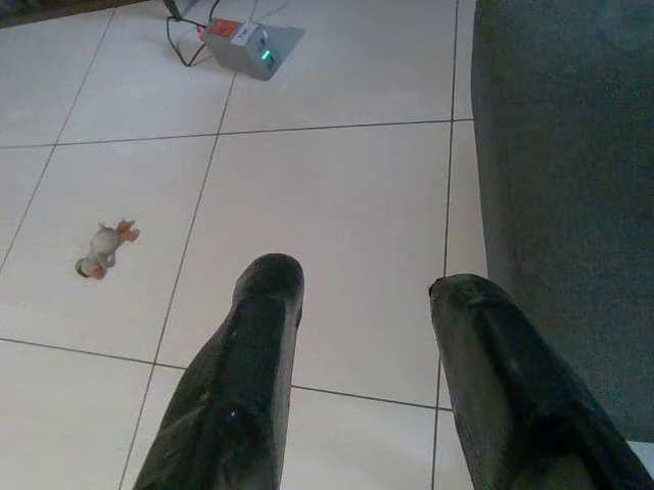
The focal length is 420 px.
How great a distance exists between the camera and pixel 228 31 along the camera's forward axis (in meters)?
0.99

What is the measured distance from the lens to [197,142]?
1.04 meters

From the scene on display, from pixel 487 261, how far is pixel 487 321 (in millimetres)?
411

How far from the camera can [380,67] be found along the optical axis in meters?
0.97

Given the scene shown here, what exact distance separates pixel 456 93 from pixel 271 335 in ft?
3.08

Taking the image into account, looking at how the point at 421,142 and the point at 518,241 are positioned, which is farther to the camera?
the point at 421,142

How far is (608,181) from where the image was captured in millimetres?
396

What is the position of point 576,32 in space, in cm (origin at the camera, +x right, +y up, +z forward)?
(27.7, 23.8, 46.2)

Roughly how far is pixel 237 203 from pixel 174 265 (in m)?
0.20

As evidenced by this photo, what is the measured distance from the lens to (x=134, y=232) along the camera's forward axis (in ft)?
3.21

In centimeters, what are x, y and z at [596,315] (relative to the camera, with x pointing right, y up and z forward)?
(23.4, -6.3, 36.2)

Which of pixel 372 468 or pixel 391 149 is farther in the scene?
pixel 391 149

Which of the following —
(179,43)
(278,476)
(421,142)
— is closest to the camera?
(278,476)

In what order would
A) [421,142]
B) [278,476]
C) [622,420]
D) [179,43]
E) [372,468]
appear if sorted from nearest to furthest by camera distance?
[278,476]
[622,420]
[372,468]
[421,142]
[179,43]

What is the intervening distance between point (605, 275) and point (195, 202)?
32.63 inches

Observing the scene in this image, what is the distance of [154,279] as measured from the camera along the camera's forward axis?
92.0cm

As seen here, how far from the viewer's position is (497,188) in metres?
0.45

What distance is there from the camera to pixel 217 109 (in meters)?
1.06

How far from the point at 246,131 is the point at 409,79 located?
0.40 metres

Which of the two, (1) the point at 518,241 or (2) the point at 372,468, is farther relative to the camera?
(2) the point at 372,468

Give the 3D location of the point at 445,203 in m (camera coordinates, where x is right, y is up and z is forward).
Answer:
(0.228, 0.081, 0.821)

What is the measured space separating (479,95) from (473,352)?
20.26 inches

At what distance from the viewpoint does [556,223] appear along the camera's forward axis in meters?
0.40
